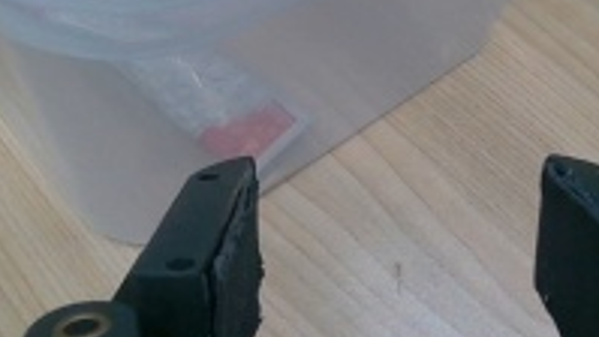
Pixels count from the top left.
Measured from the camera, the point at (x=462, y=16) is 21.1cm away.
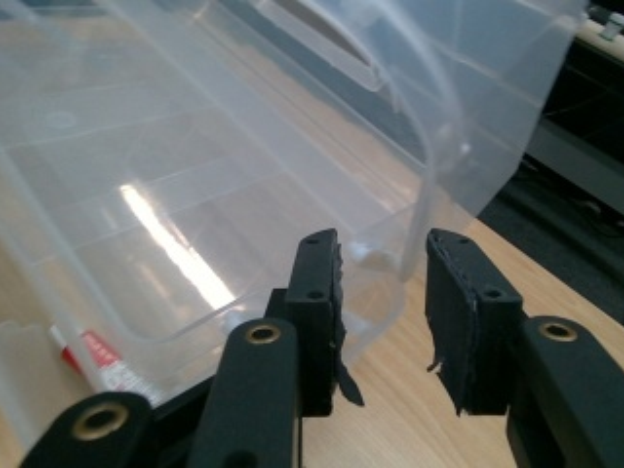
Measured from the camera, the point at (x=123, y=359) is 26.6cm away.
